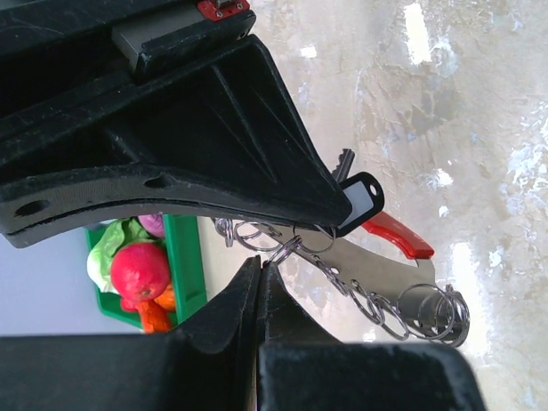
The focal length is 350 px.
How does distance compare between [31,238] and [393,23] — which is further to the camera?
[393,23]

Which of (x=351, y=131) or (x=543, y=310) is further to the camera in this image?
(x=351, y=131)

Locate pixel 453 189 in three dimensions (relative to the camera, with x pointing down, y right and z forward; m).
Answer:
(-0.014, 0.165, 0.315)

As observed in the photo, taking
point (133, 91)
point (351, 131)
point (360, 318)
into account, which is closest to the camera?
point (133, 91)

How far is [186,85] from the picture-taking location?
11.4 cm

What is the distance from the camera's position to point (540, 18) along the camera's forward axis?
26.0cm

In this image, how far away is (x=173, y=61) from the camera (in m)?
0.105

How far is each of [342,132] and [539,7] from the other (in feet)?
0.606

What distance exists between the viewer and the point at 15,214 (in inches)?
3.43

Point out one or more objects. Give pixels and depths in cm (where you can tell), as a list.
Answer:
- keyring [440,316]
- keys [358,202]: 16.1 cm

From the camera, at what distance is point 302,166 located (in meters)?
0.140

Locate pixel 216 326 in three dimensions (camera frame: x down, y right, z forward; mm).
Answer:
(27, -13, 77)

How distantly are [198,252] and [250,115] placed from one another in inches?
16.82

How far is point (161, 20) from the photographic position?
0.102 m

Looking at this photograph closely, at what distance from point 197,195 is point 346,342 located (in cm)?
9.1

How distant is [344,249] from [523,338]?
0.255 meters

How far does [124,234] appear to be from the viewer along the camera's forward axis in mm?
498

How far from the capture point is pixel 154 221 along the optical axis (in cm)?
48.2
